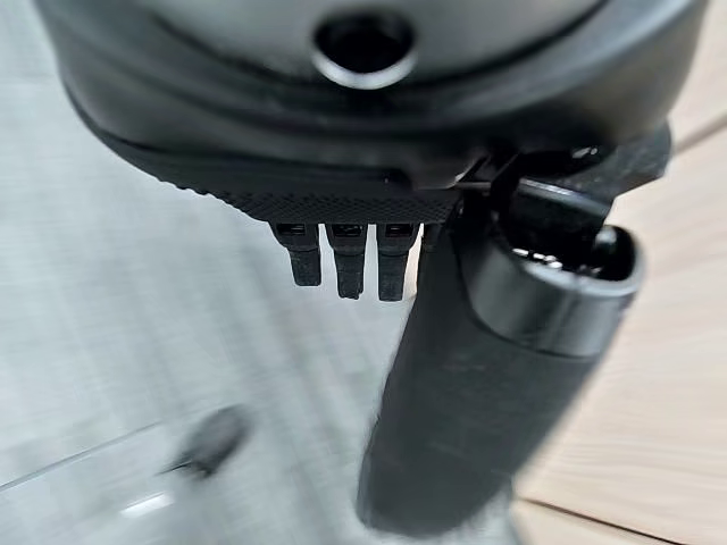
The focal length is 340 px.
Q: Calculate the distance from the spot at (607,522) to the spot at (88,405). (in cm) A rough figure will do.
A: 83 centimetres
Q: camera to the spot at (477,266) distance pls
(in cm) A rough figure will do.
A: 6 centimetres
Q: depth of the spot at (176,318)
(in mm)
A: 591 millimetres
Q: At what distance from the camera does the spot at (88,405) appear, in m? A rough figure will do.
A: 0.52 metres
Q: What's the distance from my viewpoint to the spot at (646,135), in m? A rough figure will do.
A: 0.06 metres
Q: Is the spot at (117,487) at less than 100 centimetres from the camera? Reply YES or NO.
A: YES
